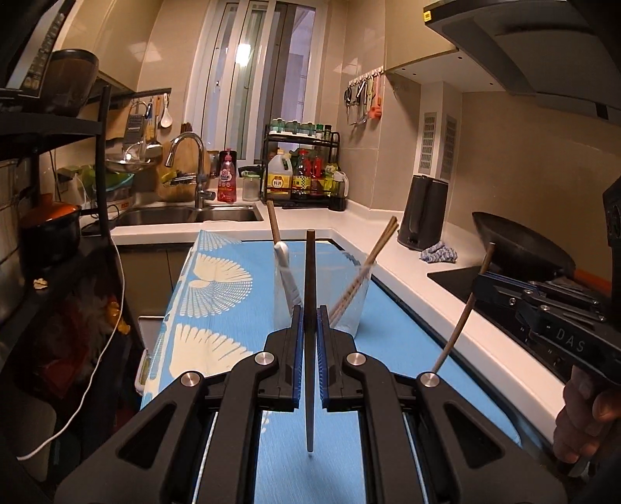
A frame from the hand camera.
Prompt: Determine whether the tabletop at pixel <217, 310> or the spot at pixel <350, 194> is closer to the camera. Use a full sentence.
Response: Out of the tabletop at pixel <217, 310> and the spot at pixel <350, 194>, closest to the camera is the tabletop at pixel <217, 310>.

Prompt: Check whether the distance from the camera to the spot at pixel <288, 234> exceeds 150 centimetres.
Response: nope

Prompt: Quick one: depth of the spot at pixel <403, 351>? Round it. Use a full sentence.
Response: Along the camera's viewing axis, the spot at pixel <403, 351> is 38 centimetres out.

Prompt: Quick one: the spot at pixel <330, 99> nearer the lens than the spot at pixel <456, 75>?
Response: nope

Prompt: Of the spot at pixel <316, 52> and the spot at pixel <355, 282>, which lies nearer to the camera? Use a full sentence.
Response: Of the spot at pixel <316, 52> and the spot at pixel <355, 282>, nearest the camera position is the spot at pixel <355, 282>.

Prompt: Compute the norm of the vector from the spot at pixel <350, 194> to the tabletop at pixel <217, 310>. Round it. Use a full sentence.
Response: The Euclidean distance from the spot at pixel <350, 194> to the tabletop at pixel <217, 310> measures 93 centimetres.

Prompt: Straight-line distance, the spot at pixel <316, 52> to the spot at pixel <330, 99>? Round it. Use a full sentence.
Response: distance from the spot at pixel <316, 52> to the spot at pixel <330, 99> is roughly 36 centimetres

